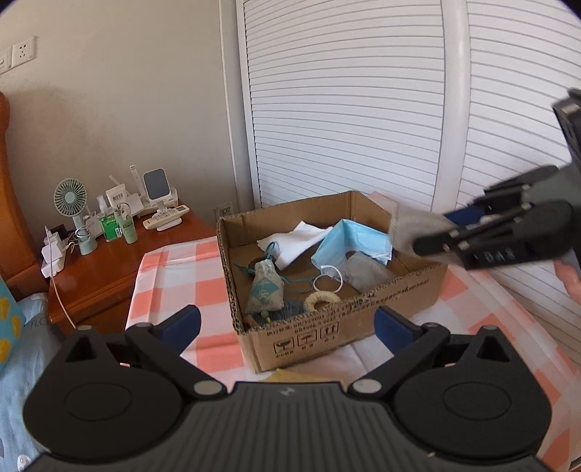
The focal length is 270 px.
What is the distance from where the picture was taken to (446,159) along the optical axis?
432mm

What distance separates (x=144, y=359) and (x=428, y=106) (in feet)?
1.936

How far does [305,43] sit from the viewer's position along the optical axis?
0.595m

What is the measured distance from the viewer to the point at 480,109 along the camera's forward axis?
336mm

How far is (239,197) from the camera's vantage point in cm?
112.4

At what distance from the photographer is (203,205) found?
1042mm

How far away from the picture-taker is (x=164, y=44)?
66.1cm

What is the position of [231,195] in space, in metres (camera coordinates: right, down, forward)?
(-0.235, -0.206, 1.110)

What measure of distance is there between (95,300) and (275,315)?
438 millimetres

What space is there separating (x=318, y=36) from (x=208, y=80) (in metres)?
0.465

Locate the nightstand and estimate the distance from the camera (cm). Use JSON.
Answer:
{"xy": [108, 268], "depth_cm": 54.1}

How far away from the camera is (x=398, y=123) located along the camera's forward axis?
0.519 m

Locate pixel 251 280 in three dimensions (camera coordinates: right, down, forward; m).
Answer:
(-0.052, 0.051, 0.383)

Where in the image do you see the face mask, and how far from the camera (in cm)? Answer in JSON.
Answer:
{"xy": [350, 243], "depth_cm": 40.3}

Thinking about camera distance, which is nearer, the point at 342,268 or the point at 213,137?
the point at 342,268

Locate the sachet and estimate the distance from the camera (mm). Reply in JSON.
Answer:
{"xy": [263, 290], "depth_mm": 325}

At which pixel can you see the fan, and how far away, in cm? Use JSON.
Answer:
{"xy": [71, 198], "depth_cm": 54.1}

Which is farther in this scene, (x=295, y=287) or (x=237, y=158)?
(x=237, y=158)

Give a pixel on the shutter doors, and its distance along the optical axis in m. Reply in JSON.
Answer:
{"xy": [345, 108], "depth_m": 0.613}

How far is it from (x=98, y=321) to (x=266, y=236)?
44.4 cm

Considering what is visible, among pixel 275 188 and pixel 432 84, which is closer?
pixel 432 84

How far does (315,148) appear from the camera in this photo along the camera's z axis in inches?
29.90

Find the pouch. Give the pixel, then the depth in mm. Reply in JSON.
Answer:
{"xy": [365, 275], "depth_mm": 341}
